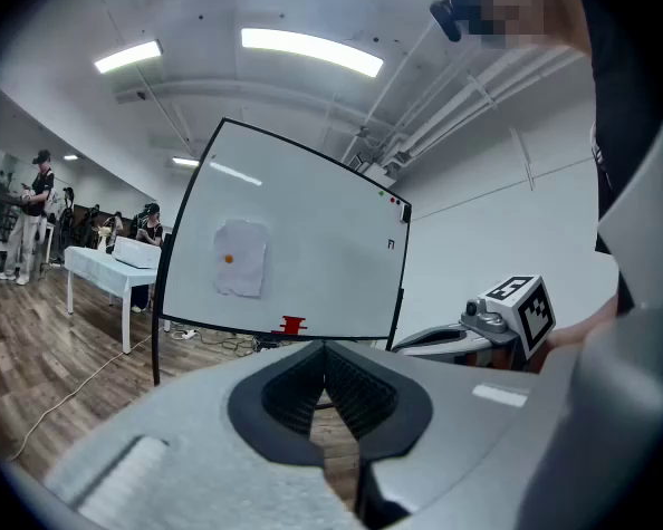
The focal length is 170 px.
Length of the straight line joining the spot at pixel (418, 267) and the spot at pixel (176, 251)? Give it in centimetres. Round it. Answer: My estimate is 235 centimetres.
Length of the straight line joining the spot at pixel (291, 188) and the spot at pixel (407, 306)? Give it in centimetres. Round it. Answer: My estimate is 205 centimetres.
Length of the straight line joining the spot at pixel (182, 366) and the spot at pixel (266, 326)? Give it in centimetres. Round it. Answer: My estimate is 149 centimetres.
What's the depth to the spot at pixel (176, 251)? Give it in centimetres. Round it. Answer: Approximately 51 centimetres.
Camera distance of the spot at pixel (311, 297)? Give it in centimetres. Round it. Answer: Depth: 78 centimetres.
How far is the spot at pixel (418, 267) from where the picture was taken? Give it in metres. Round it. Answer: The spot at pixel (418, 267) sits about 2.09 metres away.
